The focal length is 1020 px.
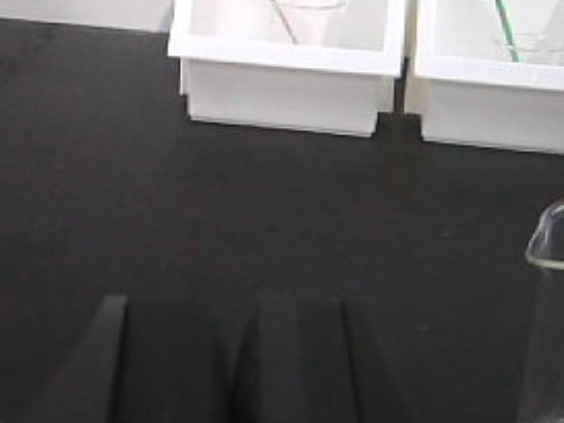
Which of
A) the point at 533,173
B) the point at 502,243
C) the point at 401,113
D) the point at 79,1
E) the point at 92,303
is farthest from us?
the point at 79,1

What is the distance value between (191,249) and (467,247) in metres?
0.150

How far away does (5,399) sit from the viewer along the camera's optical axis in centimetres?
42.4

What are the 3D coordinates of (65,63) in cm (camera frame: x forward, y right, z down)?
(80.7, -17.3, -11.8)

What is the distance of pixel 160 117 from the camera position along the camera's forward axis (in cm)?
71.3

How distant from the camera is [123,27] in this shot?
2.945ft

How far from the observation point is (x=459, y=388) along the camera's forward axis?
0.451 m

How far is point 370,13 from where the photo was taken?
0.726 metres

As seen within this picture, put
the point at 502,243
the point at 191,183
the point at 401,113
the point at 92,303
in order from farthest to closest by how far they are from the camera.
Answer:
the point at 401,113
the point at 191,183
the point at 502,243
the point at 92,303

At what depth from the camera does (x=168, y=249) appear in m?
0.545

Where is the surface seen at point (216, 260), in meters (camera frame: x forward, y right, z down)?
(0.538, -0.034, 0.025)

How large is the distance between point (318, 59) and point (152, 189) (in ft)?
0.466

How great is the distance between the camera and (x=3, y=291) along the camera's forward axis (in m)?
0.499

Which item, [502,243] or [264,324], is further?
[502,243]

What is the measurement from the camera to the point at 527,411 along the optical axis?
1.311 feet

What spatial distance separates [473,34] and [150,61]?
0.271 metres

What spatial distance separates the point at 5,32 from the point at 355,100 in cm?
34.4

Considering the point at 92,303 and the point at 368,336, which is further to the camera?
the point at 92,303

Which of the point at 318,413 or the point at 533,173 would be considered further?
the point at 533,173

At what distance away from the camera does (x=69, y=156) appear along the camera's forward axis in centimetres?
64.6

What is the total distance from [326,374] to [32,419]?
2.8 cm

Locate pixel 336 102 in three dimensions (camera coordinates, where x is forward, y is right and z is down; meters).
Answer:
(0.690, 0.038, -0.074)

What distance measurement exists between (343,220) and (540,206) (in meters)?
0.123
